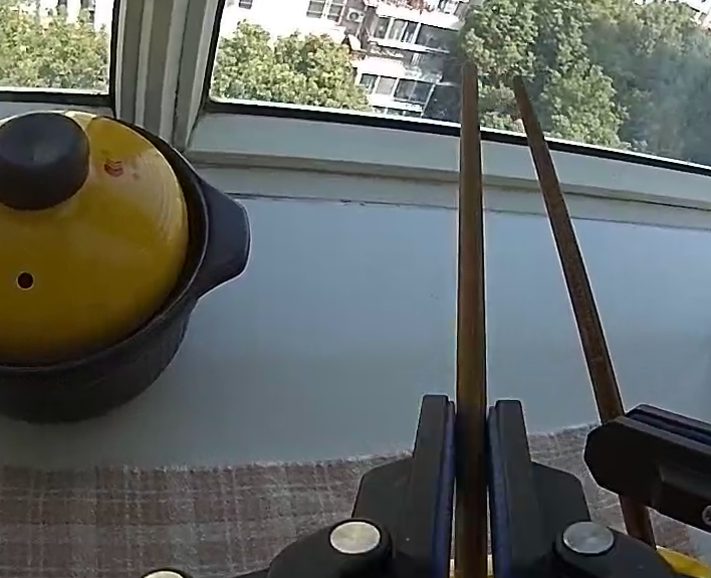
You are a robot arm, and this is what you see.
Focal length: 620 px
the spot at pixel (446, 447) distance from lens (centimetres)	10.0
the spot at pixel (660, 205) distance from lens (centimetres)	55.5
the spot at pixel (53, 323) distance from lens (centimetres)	22.8
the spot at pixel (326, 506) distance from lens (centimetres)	29.3
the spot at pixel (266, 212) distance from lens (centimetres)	41.7
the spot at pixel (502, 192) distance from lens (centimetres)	49.6
